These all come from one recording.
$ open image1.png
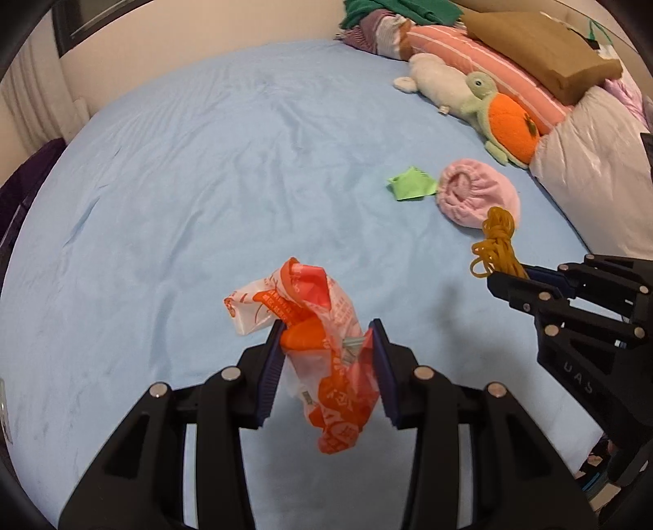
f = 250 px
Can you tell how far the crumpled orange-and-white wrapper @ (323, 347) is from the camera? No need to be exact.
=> 99 mm.
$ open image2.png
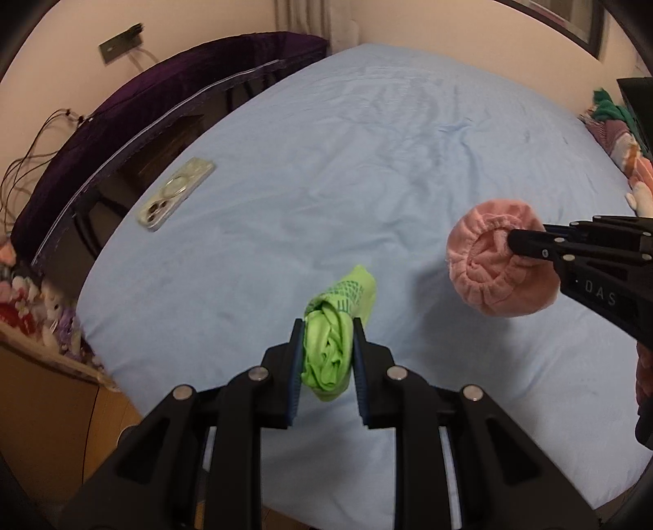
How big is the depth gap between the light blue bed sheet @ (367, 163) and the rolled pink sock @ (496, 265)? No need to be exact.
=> by 204 mm
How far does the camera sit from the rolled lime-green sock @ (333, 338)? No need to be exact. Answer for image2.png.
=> Estimated at 102 mm.
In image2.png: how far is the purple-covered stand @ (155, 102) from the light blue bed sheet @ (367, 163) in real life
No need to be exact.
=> I get 601 mm.
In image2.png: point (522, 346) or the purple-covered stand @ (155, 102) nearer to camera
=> Looks like point (522, 346).
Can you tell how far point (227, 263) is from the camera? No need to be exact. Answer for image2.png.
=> It's 276 mm away.
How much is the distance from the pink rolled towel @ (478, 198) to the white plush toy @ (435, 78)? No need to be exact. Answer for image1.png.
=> That's roughly 401 mm.
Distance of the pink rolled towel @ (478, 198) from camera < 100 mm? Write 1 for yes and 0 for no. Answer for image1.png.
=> 0
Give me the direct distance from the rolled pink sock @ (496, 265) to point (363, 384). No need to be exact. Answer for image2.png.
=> Looks like 138 mm.
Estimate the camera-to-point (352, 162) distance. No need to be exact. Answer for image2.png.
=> 356 mm, roughly.
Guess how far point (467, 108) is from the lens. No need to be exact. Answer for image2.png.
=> Depth: 475 mm.
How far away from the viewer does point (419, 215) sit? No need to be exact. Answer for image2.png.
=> Depth: 299 mm.
